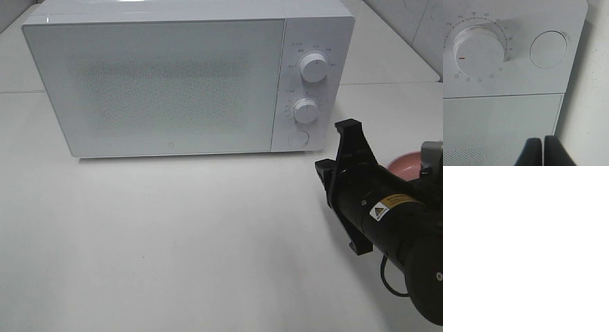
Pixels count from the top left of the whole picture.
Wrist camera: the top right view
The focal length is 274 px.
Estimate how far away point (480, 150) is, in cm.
25.9
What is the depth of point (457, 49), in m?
0.193
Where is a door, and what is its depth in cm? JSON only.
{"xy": [443, 145], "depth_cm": 24.2}
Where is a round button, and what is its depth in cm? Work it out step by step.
Pixel: (547, 49)
Opposite edges: (534, 63), (562, 35)
Span in the image = √((562 - 534)² + (63 - 35)²) = 40 px
Physical span ≈ 3.4 cm
Depth = focal length · physical span / span in the image = 274 · 3.4 / 40 = 23.3 cm
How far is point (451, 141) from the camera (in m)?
0.243
